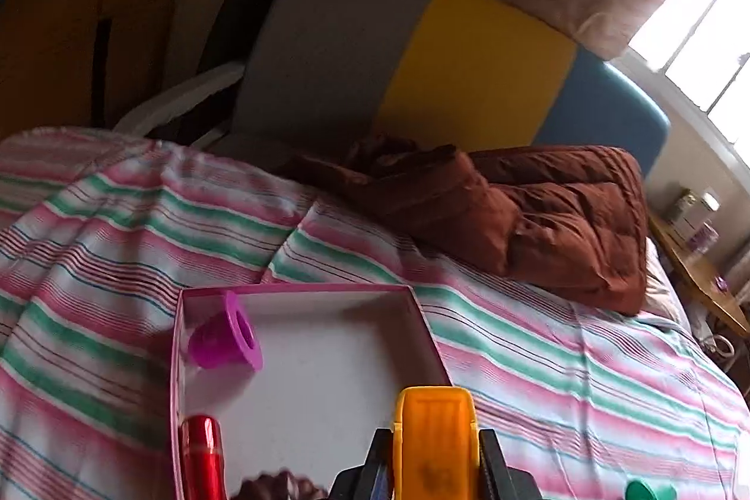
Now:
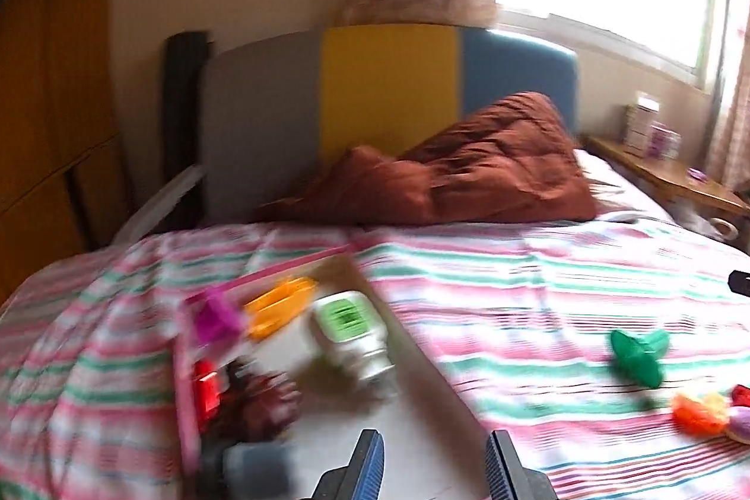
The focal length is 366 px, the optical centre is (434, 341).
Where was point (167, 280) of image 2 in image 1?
[164, 223]
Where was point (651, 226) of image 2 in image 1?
[679, 342]
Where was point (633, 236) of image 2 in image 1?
[664, 352]
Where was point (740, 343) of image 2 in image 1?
[714, 497]
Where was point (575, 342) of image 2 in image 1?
[600, 479]
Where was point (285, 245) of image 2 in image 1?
[326, 235]
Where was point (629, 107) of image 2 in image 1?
[689, 193]
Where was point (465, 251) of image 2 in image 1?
[523, 326]
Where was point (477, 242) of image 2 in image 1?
[536, 316]
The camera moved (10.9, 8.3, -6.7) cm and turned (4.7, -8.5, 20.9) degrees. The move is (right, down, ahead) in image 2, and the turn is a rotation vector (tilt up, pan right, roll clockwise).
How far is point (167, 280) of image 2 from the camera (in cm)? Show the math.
Match in image 1: (164, 223)
Lens distortion: too large to triangulate
Depth ≈ 37.4 cm
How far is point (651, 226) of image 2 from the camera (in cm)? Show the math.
Match in image 1: (679, 342)
Lens distortion: too large to triangulate
Depth ≈ 57.5 cm
